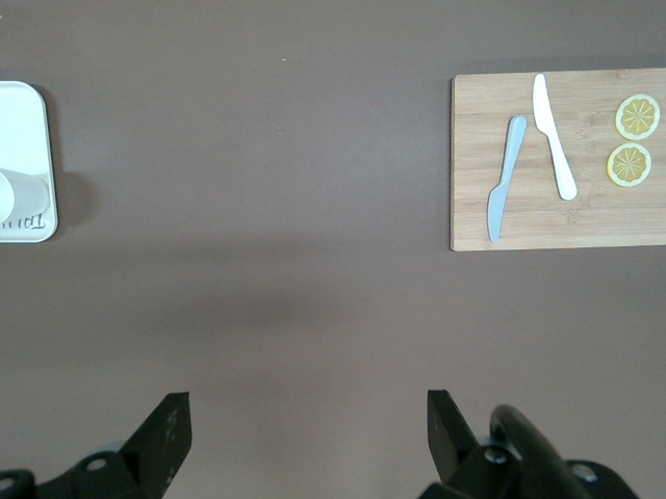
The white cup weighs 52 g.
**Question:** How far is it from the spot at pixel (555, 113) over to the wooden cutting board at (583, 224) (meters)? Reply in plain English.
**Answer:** 0.160 m or so.

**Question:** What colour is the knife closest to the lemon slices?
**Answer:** It is white.

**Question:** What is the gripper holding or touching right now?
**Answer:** The gripper isn't holding or touching anything.

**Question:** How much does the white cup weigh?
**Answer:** The white cup weighs 52 g.

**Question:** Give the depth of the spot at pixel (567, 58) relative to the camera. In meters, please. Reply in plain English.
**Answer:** About 0.546 m from the camera.

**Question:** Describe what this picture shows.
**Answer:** Two dark gripper fingers reach over a grey-brown surface that has a wooden board with two knives and two citrus slices on it at the upper right, and a white tray with a white cup at the left.

